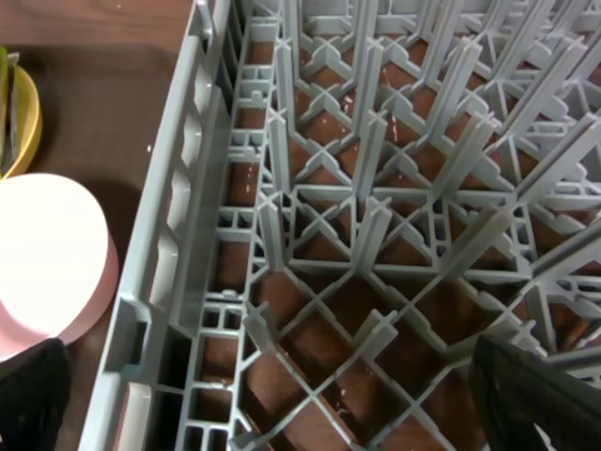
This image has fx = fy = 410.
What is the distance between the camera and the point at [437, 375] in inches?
9.4 in
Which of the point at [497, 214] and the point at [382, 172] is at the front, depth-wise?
the point at [497, 214]
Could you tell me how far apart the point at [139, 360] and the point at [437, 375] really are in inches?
6.4 in
